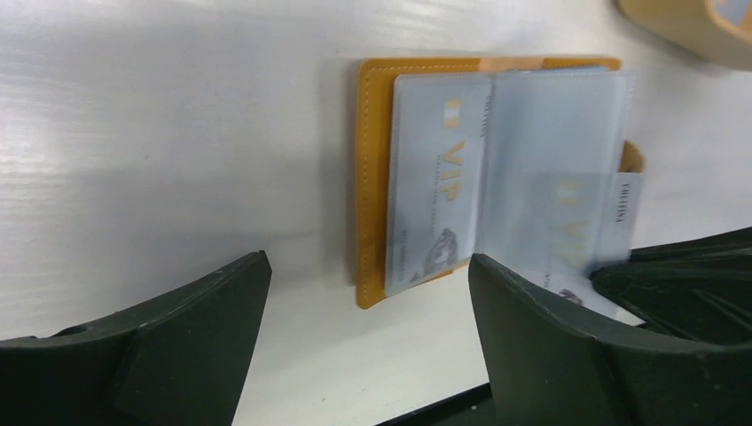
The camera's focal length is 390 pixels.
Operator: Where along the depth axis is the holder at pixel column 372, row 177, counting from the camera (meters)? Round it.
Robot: About 0.15 m
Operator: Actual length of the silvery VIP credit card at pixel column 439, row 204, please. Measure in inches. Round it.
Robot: About 4 in
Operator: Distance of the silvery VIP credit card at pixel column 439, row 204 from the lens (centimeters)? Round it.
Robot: About 17 cm
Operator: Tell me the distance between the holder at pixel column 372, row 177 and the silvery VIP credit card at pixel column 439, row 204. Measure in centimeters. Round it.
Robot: About 4 cm
